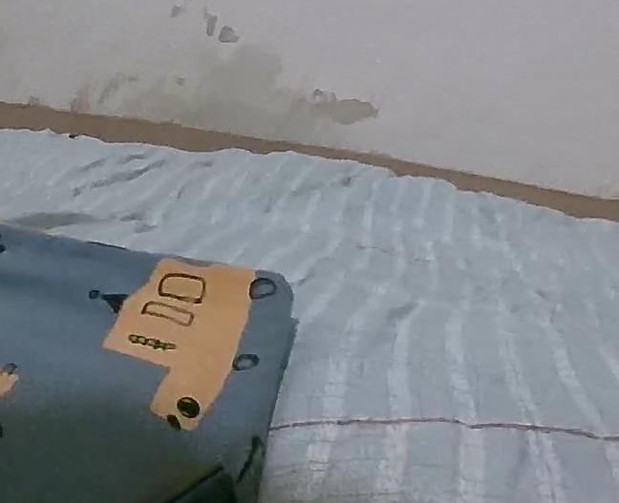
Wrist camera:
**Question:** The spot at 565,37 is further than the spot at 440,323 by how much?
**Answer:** 106.2 centimeters

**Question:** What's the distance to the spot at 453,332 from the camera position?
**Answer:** 26.1 centimeters

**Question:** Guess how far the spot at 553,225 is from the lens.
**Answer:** 51.7 centimeters

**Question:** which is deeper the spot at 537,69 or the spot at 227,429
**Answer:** The spot at 537,69

